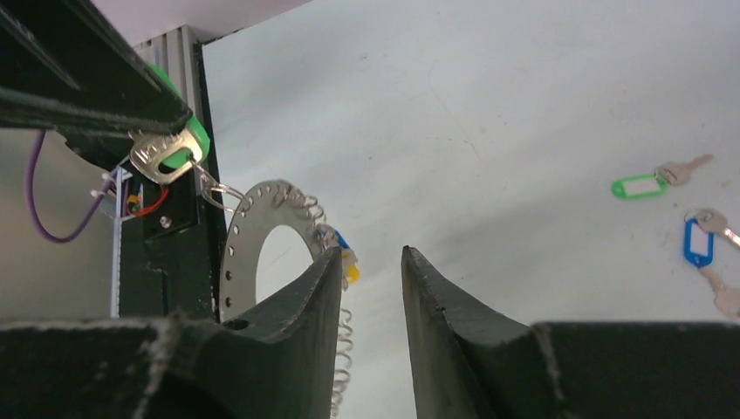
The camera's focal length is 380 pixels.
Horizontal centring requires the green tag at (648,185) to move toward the left.
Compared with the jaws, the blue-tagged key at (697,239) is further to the right in the image.
